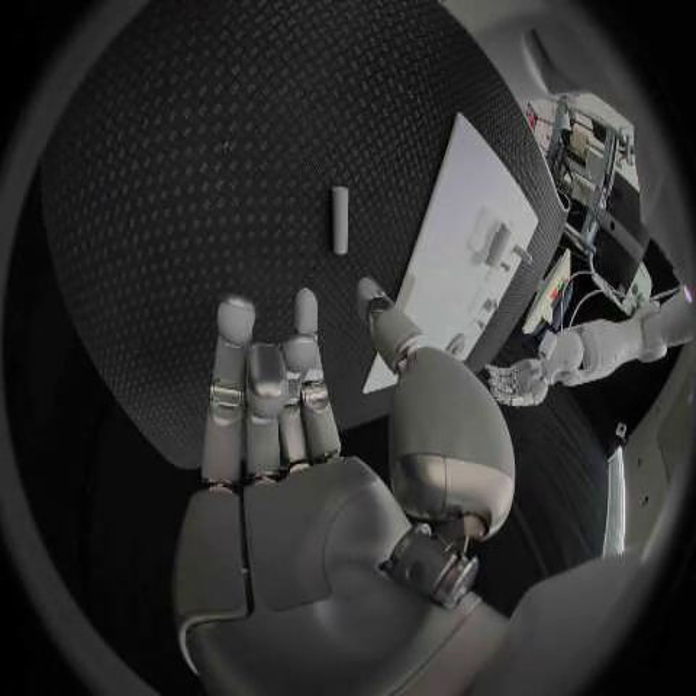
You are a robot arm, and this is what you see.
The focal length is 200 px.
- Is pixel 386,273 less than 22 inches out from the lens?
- yep
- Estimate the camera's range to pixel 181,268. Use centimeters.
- 13.4 centimeters
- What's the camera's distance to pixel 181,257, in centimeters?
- 12.9 centimeters
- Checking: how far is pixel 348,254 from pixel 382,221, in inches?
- 1.8 inches
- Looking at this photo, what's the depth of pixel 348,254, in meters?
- 0.198 meters
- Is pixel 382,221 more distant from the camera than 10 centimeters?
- yep
